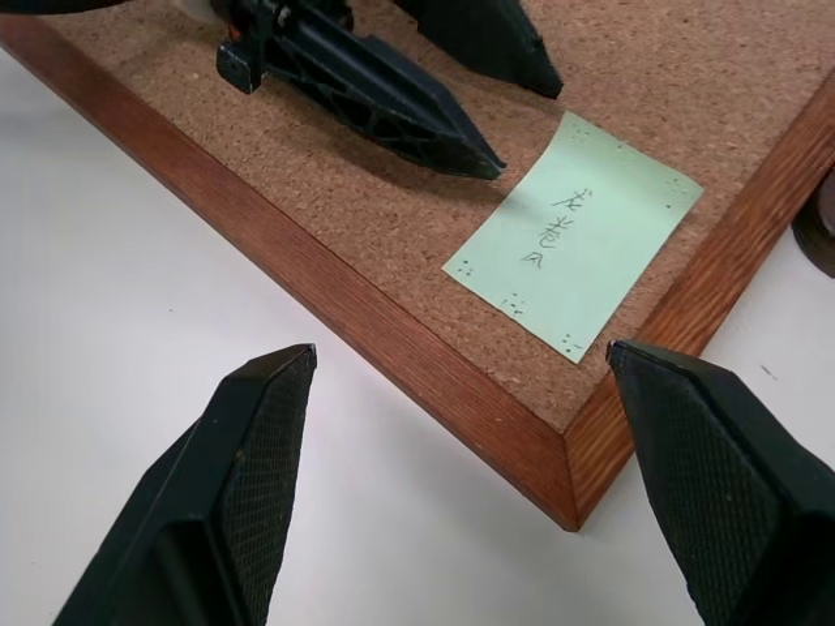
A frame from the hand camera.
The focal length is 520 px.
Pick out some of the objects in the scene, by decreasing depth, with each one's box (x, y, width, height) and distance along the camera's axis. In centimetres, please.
- wood-framed cork board: [0, 0, 835, 529], 18.6 cm
- dark brown round object: [793, 170, 42, 108], 17.0 cm
- green sticky note: [444, 112, 258, 251], 16.5 cm

